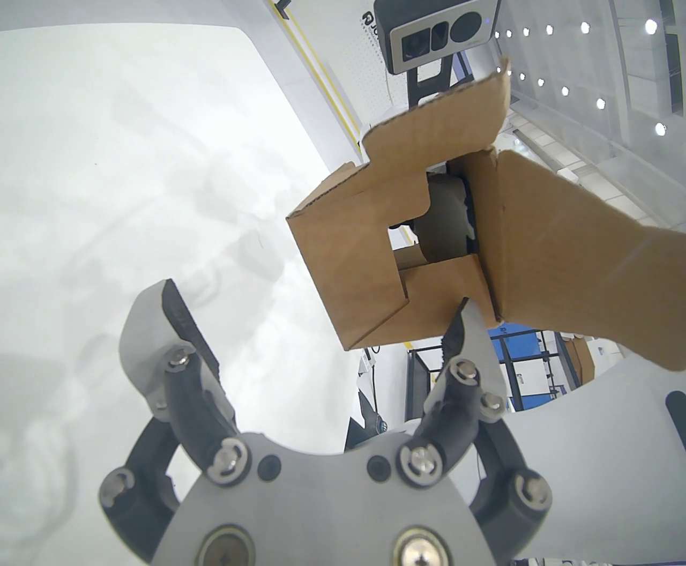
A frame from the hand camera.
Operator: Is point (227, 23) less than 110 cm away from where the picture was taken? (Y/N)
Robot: N
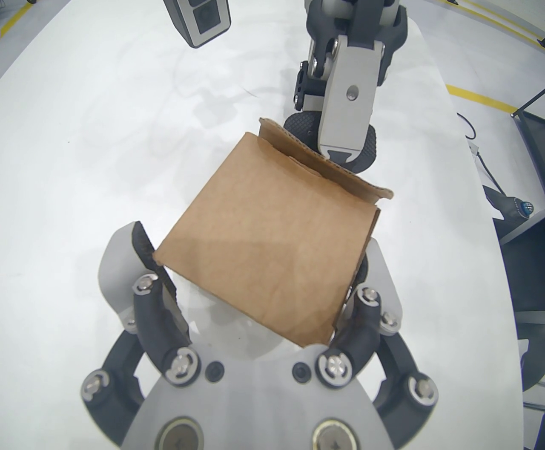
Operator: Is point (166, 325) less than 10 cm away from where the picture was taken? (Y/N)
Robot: Y
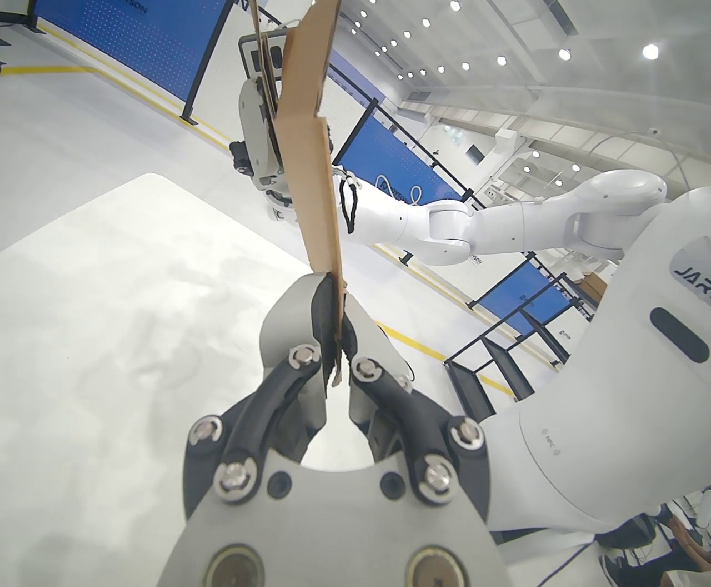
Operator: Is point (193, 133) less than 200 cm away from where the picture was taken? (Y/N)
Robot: N
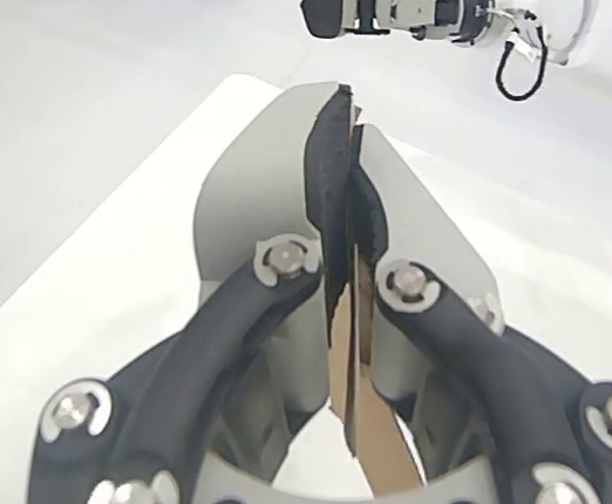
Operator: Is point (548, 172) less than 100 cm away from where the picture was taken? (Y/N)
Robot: N
